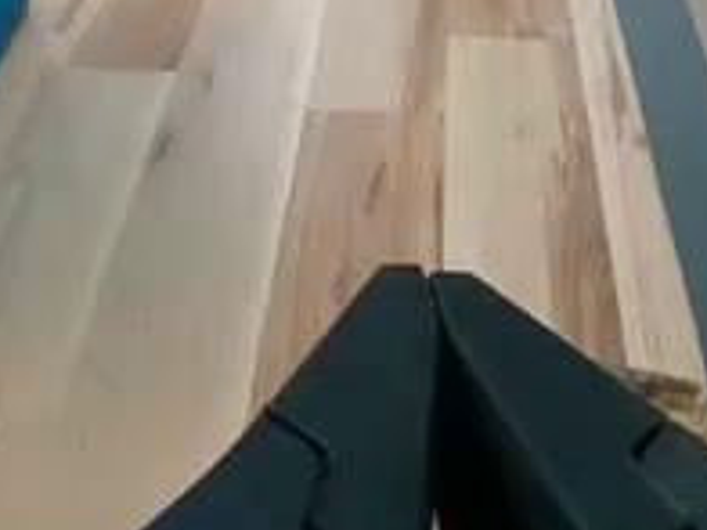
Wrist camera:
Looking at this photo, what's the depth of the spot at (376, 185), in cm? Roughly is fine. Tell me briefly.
The spot at (376, 185) has a depth from the camera of 35 centimetres.
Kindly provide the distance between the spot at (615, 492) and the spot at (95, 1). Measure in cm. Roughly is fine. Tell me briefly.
Measured in 3D, the distance from the spot at (615, 492) to the spot at (95, 1) is 39 centimetres.
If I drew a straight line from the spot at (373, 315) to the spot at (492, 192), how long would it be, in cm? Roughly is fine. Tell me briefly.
Measured point to point, the spot at (373, 315) and the spot at (492, 192) are 26 centimetres apart.
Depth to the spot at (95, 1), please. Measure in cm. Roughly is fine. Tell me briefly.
The range from the camera to the spot at (95, 1) is 43 centimetres.
